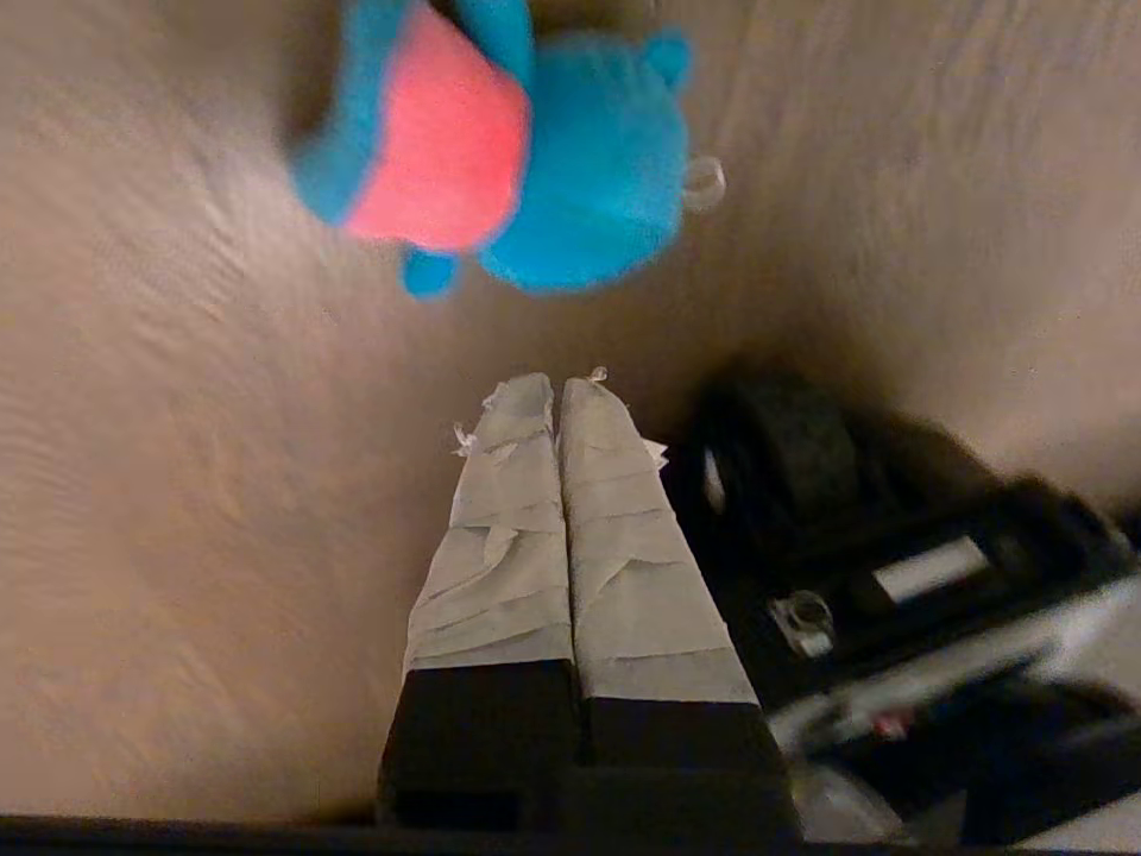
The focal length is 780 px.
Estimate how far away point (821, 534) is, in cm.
47.3
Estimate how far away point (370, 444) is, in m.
0.507
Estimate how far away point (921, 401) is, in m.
0.725
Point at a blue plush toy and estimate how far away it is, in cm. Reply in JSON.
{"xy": [496, 150], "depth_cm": 29.3}
